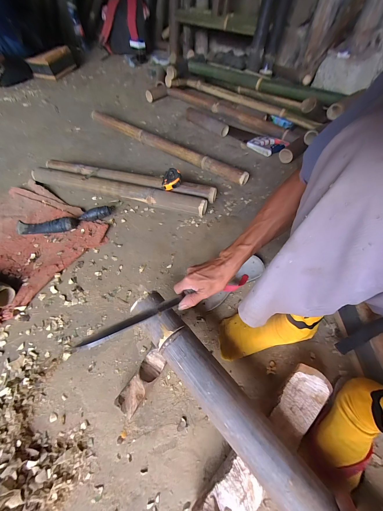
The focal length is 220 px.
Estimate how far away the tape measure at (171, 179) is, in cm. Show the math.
Opposite edges: (171, 168), (171, 190)
Physical span ≈ 7.5 cm
Apparent span = 190 - 168 = 22 px
Depth = focal length × physical span / apparent span = 220 × 7.5 / 22 = 75.0 cm
